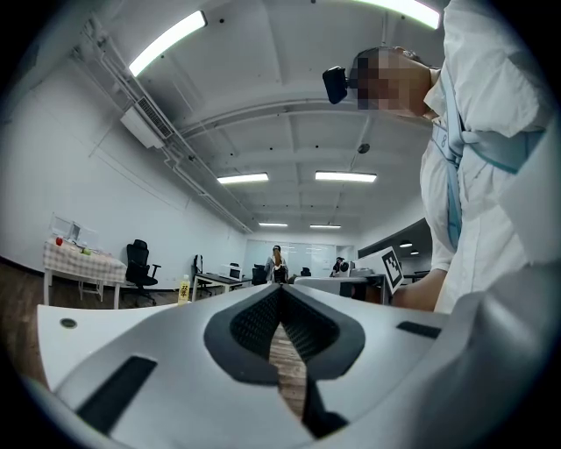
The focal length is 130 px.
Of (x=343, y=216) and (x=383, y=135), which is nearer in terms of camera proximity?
(x=383, y=135)

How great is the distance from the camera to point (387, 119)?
1647mm

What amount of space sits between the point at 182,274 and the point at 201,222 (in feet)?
5.405

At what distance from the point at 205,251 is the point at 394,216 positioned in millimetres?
6117

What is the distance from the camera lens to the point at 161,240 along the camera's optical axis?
8.249ft

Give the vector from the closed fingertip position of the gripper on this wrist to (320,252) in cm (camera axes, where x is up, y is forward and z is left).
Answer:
(-116.0, 530.3, -168.1)

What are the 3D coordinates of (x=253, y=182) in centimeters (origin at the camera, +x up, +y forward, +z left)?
(133.1, 415.9, 87.2)

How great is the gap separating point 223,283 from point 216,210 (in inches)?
115.47

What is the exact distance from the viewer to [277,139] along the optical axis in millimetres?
2573

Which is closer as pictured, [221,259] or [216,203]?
[216,203]

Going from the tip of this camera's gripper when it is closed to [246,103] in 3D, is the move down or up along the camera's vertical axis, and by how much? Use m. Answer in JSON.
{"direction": "up", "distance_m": 1.990}

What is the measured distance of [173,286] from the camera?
275.3 centimetres

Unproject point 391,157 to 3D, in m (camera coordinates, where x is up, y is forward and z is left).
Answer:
(1.563, 2.385, -2.611)

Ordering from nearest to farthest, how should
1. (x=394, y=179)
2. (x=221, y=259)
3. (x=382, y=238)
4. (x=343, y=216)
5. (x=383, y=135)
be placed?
1. (x=383, y=135)
2. (x=394, y=179)
3. (x=382, y=238)
4. (x=221, y=259)
5. (x=343, y=216)

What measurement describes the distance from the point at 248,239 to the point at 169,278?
357.1 cm

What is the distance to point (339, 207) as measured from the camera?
5.021m

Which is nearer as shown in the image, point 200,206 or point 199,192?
point 199,192

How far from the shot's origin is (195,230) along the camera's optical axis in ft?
11.877

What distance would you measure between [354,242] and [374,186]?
2777 millimetres

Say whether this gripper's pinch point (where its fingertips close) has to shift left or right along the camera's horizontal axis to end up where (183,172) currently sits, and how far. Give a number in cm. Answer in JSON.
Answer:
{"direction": "left", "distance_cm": 214.0}

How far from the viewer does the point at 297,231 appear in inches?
227.18

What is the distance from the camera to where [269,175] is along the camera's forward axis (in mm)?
3764

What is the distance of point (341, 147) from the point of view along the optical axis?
252.5 centimetres

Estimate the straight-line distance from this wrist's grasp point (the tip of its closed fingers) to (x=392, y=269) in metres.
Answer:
0.171

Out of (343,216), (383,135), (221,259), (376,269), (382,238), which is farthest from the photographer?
(343,216)

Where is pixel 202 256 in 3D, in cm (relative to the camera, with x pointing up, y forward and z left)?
(-105.2, 379.7, 250.2)

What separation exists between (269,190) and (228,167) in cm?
158.1
